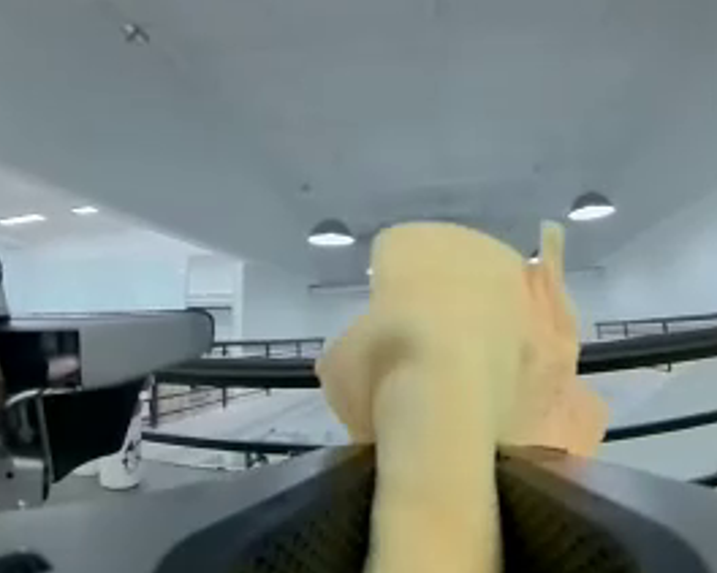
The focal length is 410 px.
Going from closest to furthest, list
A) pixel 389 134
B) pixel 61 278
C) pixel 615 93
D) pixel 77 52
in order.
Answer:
pixel 77 52
pixel 615 93
pixel 389 134
pixel 61 278

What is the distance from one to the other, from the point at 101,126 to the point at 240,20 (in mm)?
1431

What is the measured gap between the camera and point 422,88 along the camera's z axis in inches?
146.70

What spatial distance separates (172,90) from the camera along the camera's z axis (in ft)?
11.576

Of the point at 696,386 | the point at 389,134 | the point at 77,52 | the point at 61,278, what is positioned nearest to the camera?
the point at 696,386

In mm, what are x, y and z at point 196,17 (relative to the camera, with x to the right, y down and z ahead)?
(-1397, -2113, 2872)

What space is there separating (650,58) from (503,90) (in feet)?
4.901

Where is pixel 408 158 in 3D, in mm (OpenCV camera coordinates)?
(618, -1641, 5042)

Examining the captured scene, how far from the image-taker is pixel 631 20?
245.1 centimetres

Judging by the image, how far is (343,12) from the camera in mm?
2842

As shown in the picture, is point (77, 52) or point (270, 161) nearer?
point (77, 52)

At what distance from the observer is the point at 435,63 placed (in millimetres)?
3362

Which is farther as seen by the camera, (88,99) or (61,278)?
(61,278)

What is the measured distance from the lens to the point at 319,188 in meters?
5.959

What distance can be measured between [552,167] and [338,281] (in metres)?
4.437

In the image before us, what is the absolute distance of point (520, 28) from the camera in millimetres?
2797

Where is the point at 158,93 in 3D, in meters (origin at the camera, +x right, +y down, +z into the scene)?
(-1.890, -1.698, 3.418)

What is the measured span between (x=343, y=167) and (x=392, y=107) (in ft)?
4.666

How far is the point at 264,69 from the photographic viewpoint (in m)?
3.543

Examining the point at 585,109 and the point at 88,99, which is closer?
the point at 88,99

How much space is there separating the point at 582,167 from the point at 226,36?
183.26 inches

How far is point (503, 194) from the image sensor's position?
5844 mm

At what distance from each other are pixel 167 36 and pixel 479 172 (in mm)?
4047
